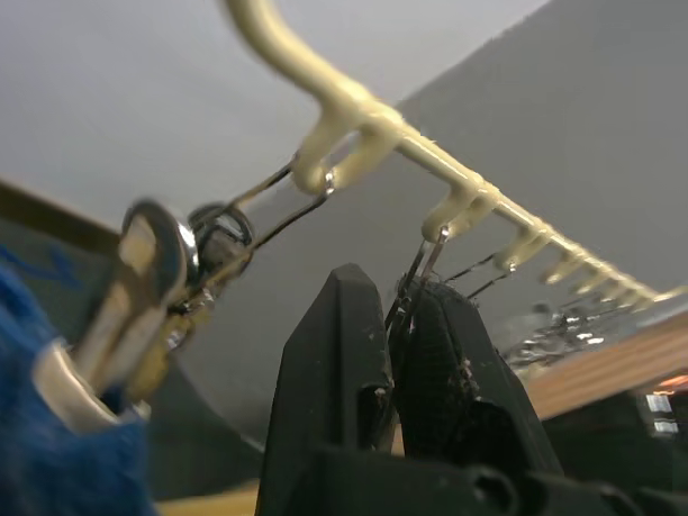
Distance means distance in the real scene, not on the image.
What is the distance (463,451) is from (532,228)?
0.107m

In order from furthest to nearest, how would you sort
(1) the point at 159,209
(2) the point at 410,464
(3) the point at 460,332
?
(1) the point at 159,209
(3) the point at 460,332
(2) the point at 410,464

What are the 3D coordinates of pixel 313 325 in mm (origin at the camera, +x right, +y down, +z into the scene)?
(-5, 12, 76)

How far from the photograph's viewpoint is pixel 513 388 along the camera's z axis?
0.221 ft

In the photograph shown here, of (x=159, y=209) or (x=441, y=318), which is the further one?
(x=159, y=209)

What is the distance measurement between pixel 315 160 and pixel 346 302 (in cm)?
4.5

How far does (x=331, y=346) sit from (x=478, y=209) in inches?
2.87

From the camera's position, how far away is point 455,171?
11.2cm

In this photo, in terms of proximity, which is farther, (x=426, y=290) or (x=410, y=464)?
(x=426, y=290)

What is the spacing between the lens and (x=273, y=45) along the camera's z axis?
0.100 meters

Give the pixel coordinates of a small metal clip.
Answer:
(423, 268)

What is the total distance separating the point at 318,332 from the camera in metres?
0.074

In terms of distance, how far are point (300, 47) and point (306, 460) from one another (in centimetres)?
8.5

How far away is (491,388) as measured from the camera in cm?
6.5

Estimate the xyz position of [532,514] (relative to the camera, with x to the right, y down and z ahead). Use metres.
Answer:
(0.021, 0.029, 0.049)

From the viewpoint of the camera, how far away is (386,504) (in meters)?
0.047

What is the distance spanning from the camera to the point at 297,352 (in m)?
0.074

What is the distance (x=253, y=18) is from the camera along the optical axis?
0.098 metres
